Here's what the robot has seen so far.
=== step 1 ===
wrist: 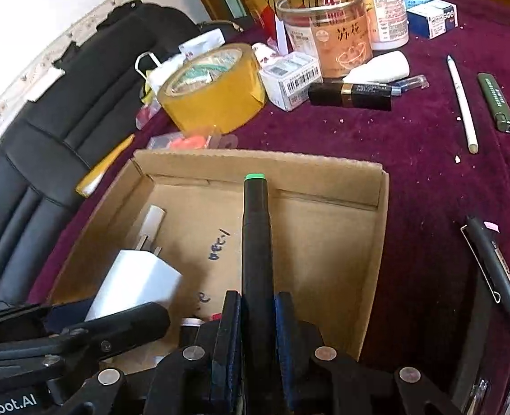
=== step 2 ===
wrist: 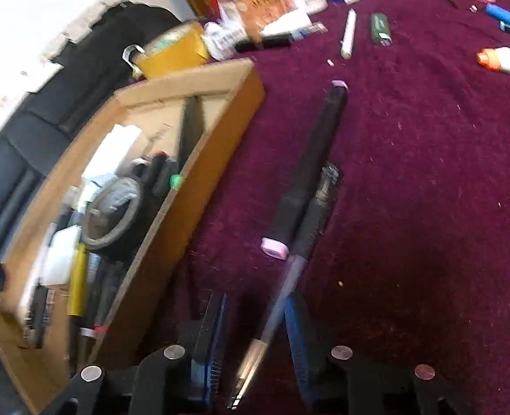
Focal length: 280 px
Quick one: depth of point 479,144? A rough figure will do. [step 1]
0.16 meters

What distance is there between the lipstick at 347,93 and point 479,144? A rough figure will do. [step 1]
0.12 meters

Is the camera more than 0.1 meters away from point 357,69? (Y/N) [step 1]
Y

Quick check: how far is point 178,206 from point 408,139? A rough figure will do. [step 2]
0.15 meters

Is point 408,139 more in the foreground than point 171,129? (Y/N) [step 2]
Y

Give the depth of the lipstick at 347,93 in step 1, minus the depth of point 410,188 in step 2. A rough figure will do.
0.07 meters

